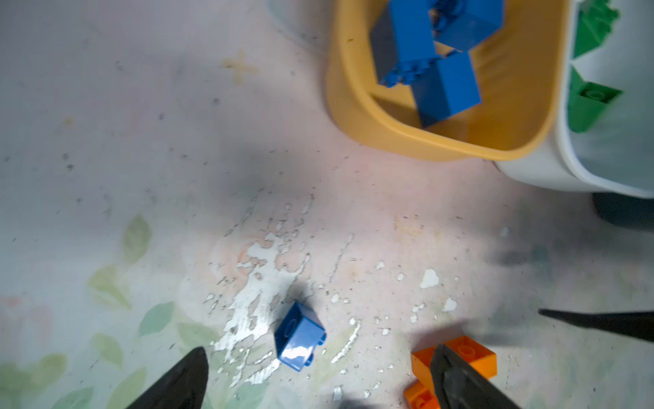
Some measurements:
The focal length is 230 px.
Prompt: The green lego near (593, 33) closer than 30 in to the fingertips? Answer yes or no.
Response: yes

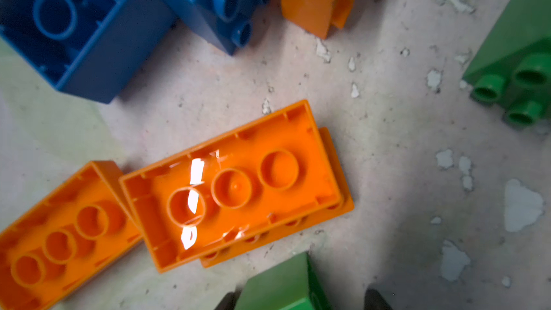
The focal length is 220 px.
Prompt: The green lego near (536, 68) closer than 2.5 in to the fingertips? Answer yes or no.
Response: no

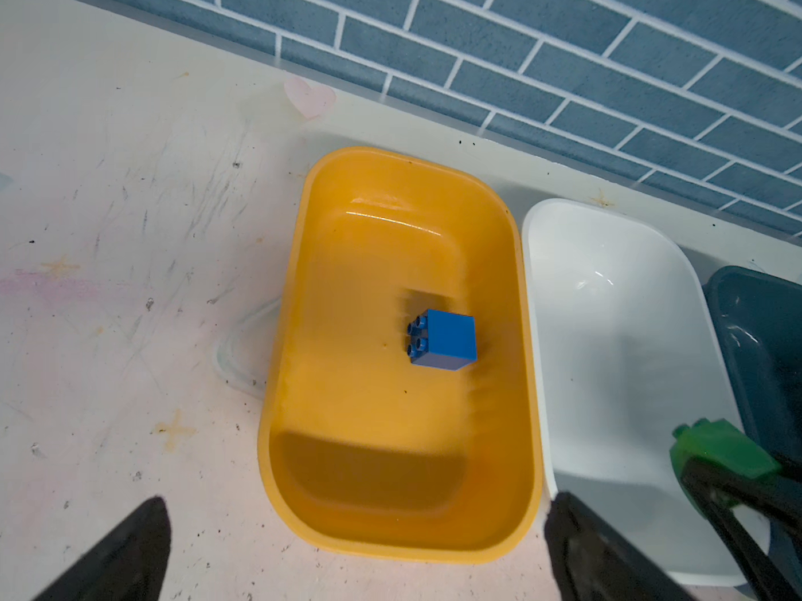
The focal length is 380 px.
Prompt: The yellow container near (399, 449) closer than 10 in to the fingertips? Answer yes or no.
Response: yes

